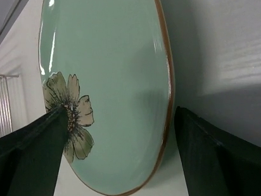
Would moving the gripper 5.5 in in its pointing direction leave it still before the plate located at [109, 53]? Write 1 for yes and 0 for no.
0

